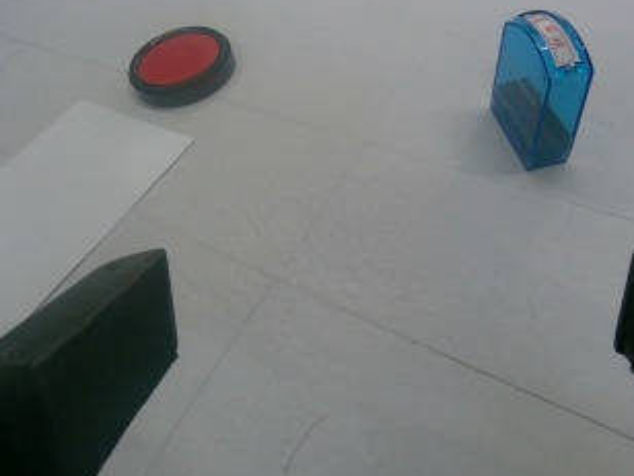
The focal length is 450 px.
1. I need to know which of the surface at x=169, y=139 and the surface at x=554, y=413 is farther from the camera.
the surface at x=169, y=139
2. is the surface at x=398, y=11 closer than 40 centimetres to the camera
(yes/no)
yes
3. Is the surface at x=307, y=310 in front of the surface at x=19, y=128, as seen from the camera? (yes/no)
yes
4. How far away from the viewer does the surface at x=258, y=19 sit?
33.4 centimetres
